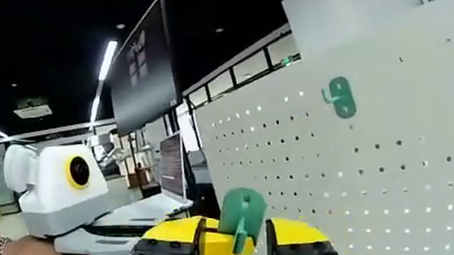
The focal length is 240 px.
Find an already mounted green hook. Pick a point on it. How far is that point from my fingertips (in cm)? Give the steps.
Where the fingertips would meet: pixel (251, 205), depth ≈ 12.8 cm
Already mounted green hook: pixel (341, 98), depth ≈ 23.6 cm
Ahead = object depth − fingertip depth = 23.6 − 12.8 = 10.8 cm
Right of the fingertips ≈ 10.7 cm
Down from the fingertips ≈ -6.6 cm
Straight-line distance = √(ahead² + right² + down²) = √(10.8² + 10.7² + (-6.6)²) = 16.6 cm
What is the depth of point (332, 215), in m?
0.258
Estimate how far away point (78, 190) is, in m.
0.140
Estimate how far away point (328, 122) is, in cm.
25.3
